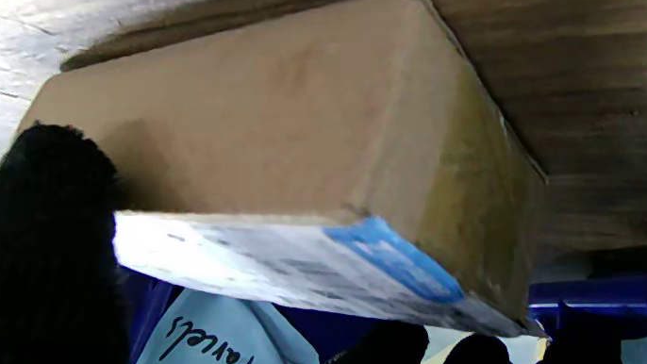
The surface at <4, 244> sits 7.0 cm from the camera.
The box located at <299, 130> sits 7.4 cm from the camera.
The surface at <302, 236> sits 7.3 cm from the camera.
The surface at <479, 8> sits 8.4 cm from the camera.
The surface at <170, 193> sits 8.8 cm from the camera.
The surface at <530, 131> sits 11.4 cm from the camera.
